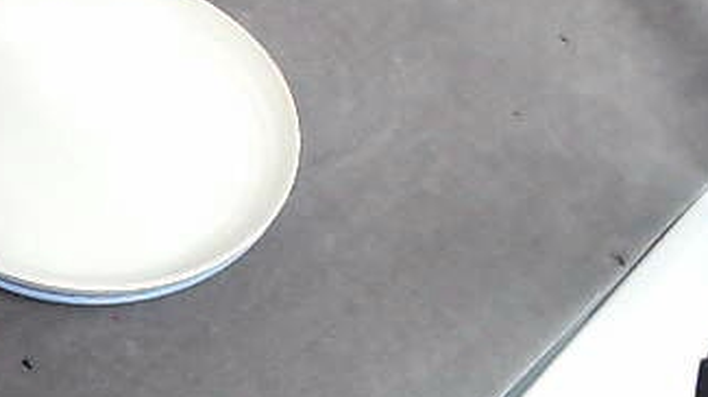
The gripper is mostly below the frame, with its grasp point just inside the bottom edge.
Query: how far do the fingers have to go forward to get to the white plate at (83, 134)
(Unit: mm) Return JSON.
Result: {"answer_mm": 366}
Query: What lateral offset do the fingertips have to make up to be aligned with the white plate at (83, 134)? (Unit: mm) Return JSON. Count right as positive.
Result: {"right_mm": -128}
